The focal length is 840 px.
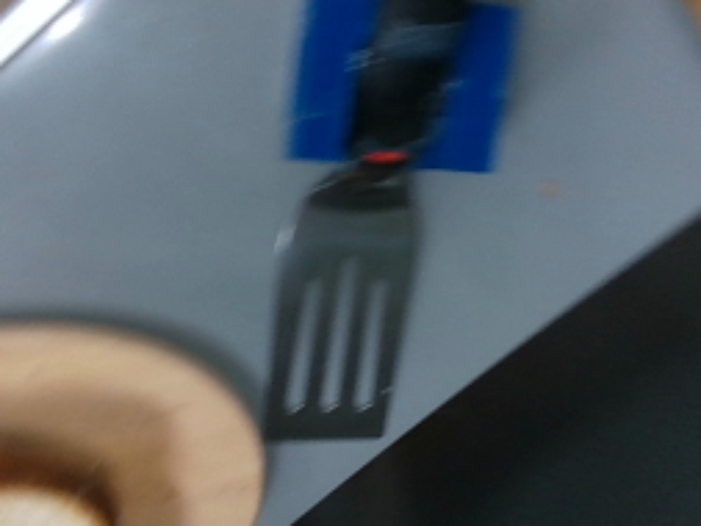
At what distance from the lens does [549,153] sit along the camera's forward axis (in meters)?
0.261

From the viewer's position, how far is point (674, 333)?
18.35 inches

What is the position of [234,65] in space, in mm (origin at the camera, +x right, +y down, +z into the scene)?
(-33, -56, 237)

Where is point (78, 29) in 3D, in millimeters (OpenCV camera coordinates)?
(-73, -63, 229)

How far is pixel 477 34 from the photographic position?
0.656 feet

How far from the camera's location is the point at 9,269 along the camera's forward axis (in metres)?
0.252

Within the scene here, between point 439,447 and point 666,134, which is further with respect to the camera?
point 439,447

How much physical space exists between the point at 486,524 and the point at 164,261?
275mm

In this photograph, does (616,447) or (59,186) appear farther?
(616,447)

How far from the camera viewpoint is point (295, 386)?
0.282 metres

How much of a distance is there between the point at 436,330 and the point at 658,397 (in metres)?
0.212

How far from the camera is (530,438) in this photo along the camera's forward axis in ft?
1.577

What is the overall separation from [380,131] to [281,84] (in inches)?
1.81

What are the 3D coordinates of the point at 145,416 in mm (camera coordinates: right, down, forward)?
(-62, 47, 259)

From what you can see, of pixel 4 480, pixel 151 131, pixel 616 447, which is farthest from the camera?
pixel 616 447

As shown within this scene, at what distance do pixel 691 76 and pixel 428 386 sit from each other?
5.14 inches

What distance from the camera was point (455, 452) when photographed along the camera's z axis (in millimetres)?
512

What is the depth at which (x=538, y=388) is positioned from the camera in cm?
50.3

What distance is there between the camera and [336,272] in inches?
10.42

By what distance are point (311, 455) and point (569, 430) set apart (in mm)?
217

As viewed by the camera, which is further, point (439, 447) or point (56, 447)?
point (439, 447)

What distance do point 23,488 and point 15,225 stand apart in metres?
0.077

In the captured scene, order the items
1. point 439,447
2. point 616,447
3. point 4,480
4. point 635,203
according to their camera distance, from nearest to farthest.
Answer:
point 4,480
point 635,203
point 616,447
point 439,447
